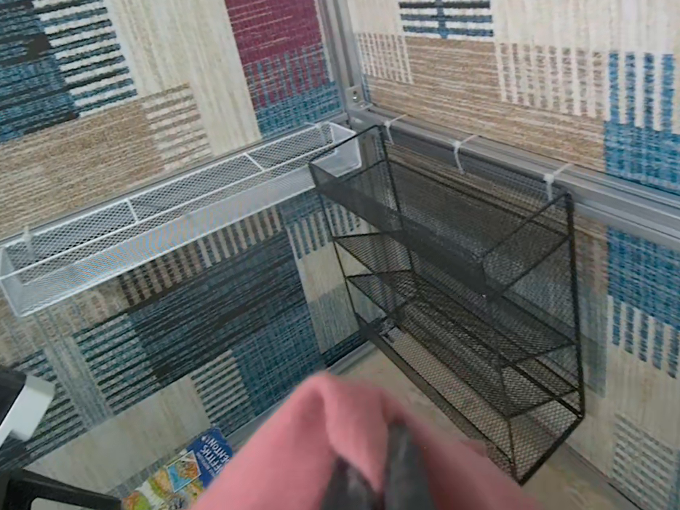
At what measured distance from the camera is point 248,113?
0.707m

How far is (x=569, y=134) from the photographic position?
0.453 meters

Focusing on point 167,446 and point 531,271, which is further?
point 167,446

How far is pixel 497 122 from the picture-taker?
528mm

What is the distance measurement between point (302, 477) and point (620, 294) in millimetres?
502

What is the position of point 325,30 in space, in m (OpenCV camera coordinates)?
(-0.021, -0.317, 0.705)

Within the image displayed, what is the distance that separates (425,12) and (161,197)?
404mm

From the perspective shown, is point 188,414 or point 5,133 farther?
point 188,414

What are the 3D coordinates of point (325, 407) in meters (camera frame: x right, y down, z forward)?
(-0.002, 0.025, 0.096)

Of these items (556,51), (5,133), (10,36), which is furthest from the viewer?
(5,133)

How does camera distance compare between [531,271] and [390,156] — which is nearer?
[531,271]

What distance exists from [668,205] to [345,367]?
2.085 ft

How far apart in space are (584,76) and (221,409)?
0.730 metres

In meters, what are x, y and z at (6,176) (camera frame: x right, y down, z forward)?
(-0.386, -0.090, 0.596)

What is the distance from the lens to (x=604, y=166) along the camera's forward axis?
439mm

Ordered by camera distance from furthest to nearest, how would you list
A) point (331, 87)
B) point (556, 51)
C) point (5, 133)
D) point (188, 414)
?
point (188, 414), point (331, 87), point (5, 133), point (556, 51)

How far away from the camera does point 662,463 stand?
55.4cm

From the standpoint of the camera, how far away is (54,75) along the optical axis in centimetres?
57.6

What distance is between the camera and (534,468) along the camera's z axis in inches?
22.64

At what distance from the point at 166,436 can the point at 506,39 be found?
742 millimetres

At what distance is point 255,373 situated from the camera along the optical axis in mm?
884

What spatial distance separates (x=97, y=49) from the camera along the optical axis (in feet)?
1.918

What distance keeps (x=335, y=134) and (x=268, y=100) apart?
0.360ft
